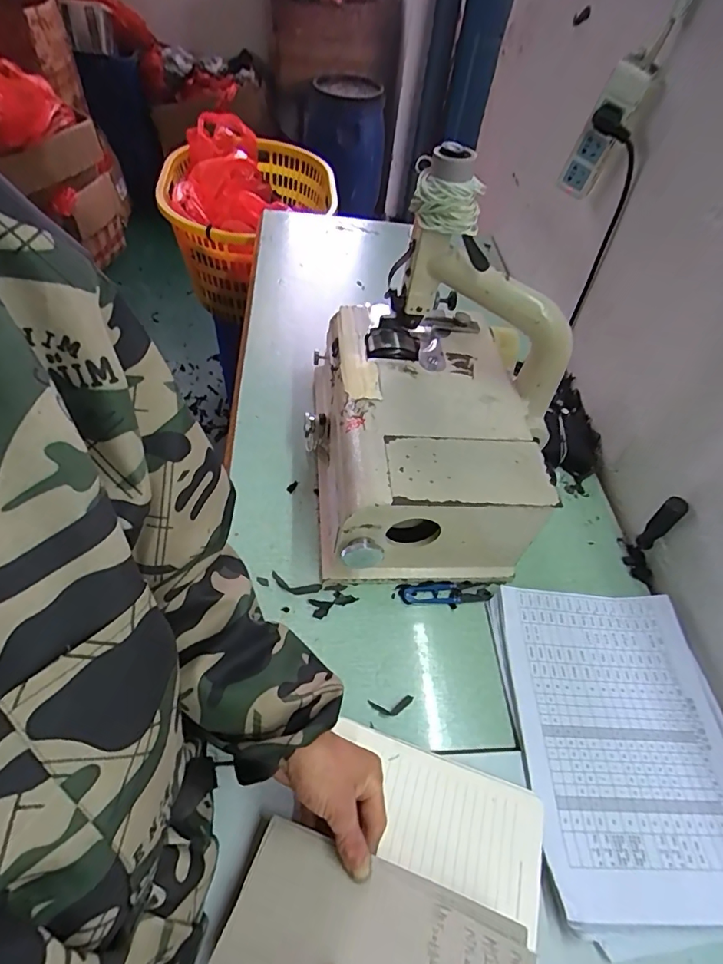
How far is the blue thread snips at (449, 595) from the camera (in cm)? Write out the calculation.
Endpoints: (395, 592), (491, 598)
Actual span ≈ 11.3 cm
Span in the image = √((491 - 395)² + (598 - 592)²) = 96 px
Focal length ≈ 490 px
Distance = focal length · actual span / span in the image = 490 · 11.3 / 96 = 57.7 cm
